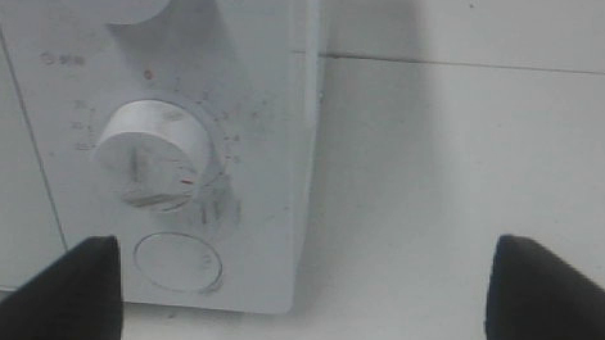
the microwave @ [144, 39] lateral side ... left
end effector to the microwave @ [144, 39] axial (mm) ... 96
